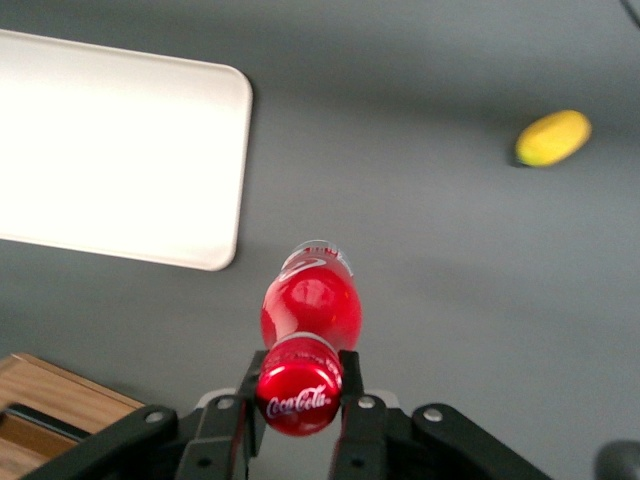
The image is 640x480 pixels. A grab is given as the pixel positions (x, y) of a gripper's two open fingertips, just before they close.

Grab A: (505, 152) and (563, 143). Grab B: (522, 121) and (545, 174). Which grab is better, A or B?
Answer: B

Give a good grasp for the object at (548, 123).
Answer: [[523, 122], [569, 156]]

